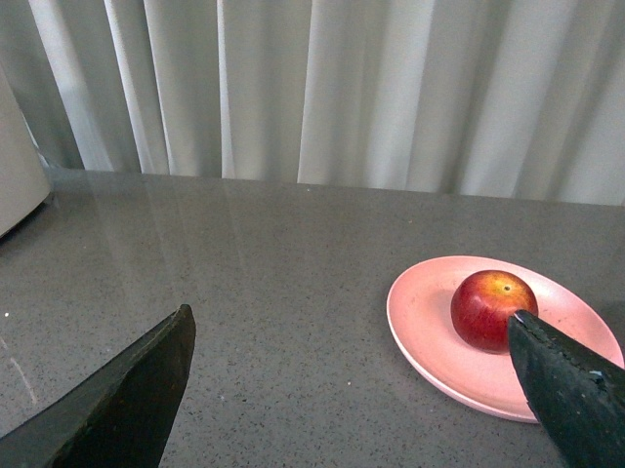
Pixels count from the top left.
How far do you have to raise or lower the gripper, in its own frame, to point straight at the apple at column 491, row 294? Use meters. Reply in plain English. For the arm to point straight at the apple at column 491, row 294, its up/down shift in the gripper frame is 0.159 m down.
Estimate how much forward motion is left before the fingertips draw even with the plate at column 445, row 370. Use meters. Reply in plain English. Moving straight along its axis, the tool tip reaches the level of the plate at column 445, row 370 after 0.185 m.
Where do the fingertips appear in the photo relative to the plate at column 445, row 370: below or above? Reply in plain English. The fingertips appear above the plate at column 445, row 370 in the photo.
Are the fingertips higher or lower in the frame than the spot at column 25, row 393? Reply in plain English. The fingertips are higher in the frame.
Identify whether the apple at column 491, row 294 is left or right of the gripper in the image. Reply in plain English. To center on the apple at column 491, row 294, the arm must translate right.
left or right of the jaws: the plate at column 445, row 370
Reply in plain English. To center on the plate at column 445, row 370, the arm must translate right.
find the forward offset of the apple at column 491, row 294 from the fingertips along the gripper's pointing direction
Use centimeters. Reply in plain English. The gripper's remaining advance to be level with the apple at column 491, row 294 is 21.3 cm.
